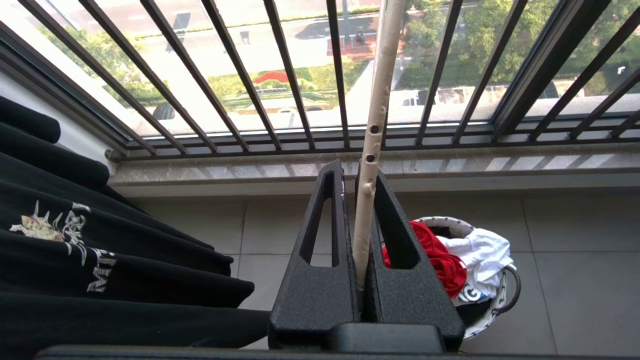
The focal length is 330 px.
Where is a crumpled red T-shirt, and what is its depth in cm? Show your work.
Location: (442, 252)
Endpoints: (427, 227), (461, 289)
Apparent size = sqrt((461 - 427)^2 + (289 - 227)^2) = 71 px
Actual size: about 19.8 cm
Distance from the camera = focal length * actual size / apparent size = 330 * 19.8 / 71 = 92.0 cm
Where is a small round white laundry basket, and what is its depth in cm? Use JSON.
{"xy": [499, 294], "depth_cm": 94.0}
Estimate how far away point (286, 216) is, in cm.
146.2
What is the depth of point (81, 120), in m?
1.172
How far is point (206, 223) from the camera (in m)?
1.497
